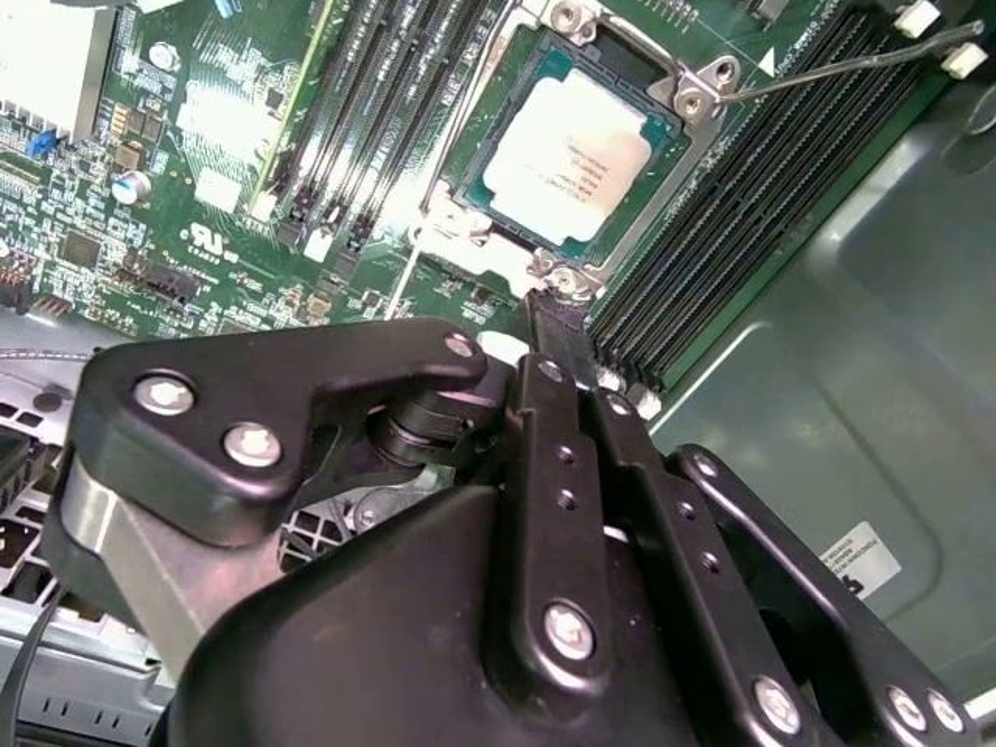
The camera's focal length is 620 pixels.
Teleop here, how wide is the cpu so I can set the jaws? A rough figure will do.
4 centimeters
